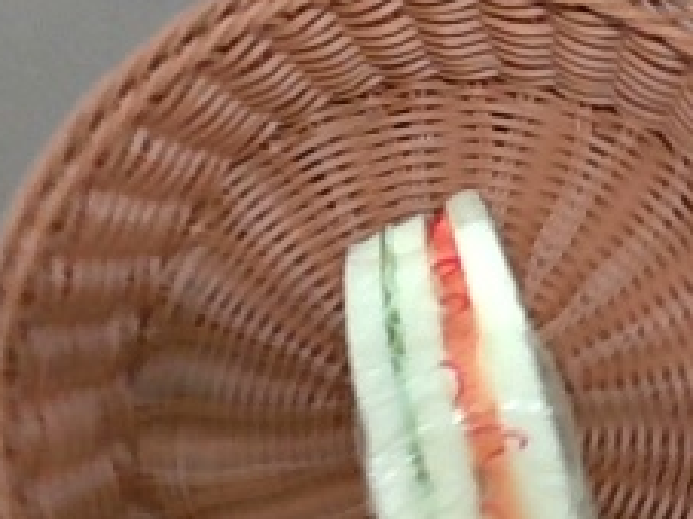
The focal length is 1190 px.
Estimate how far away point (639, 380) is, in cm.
37.6
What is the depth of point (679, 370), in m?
0.38
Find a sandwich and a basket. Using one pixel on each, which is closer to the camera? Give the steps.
Sandwich: at (471, 474), depth ~ 29.5 cm
Basket: at (157, 340), depth ~ 38.6 cm
Depths: 29.5 < 38.6
Closer to the camera: sandwich
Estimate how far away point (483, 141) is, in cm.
37.4
